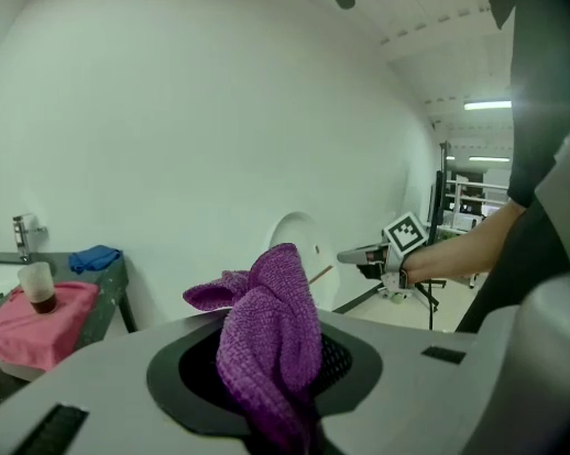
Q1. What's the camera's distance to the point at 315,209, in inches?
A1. Roughly 39.3 inches

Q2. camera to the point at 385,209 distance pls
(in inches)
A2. Roughly 59.5 inches

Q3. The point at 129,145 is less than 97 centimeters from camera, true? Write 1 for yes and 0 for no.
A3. 1

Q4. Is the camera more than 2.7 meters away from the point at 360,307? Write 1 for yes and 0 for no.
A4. 0

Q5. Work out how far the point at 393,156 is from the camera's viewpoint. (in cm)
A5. Roughly 147.2 centimeters

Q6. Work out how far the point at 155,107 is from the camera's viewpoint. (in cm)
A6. Roughly 45.6 centimeters

